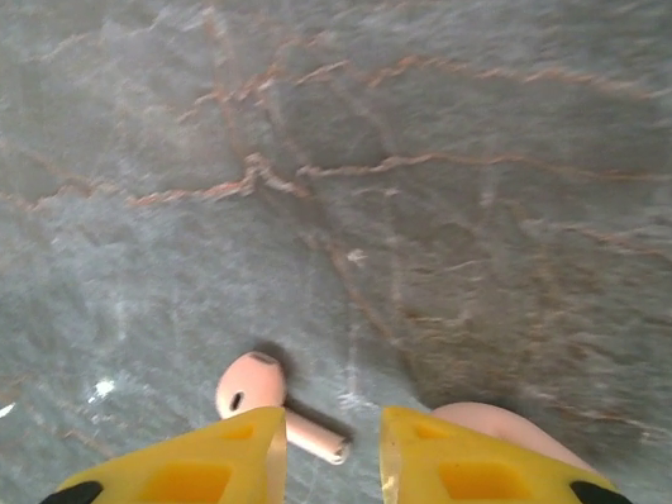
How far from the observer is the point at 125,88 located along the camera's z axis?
0.11 metres

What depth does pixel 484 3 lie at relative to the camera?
0.228ft

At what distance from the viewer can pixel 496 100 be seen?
0.07 meters

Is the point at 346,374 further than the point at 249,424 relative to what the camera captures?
Yes

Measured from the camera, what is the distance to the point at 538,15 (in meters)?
0.07

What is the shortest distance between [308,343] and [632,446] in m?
0.06

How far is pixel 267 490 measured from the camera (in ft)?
0.23

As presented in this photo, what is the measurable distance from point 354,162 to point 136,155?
0.06m

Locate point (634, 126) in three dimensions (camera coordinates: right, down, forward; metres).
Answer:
(0.041, -0.017, 0.067)

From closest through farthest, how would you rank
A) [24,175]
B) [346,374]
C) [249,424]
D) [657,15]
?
1. [657,15]
2. [249,424]
3. [346,374]
4. [24,175]

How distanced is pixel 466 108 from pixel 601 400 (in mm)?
53

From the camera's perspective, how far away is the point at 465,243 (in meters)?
0.08

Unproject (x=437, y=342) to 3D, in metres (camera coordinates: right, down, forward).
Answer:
(0.019, 0.017, 0.094)

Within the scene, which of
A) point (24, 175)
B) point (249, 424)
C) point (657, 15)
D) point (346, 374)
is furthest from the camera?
point (24, 175)

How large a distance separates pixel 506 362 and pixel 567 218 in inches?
1.12

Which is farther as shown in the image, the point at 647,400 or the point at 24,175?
the point at 24,175

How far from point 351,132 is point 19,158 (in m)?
0.10

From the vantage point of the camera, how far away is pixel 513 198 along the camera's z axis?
0.255 feet

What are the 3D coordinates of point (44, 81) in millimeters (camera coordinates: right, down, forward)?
(-72, -42, 120)

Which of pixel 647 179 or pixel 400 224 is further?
pixel 400 224

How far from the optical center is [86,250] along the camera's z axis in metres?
0.14

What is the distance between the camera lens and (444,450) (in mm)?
73

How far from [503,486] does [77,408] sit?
156 millimetres
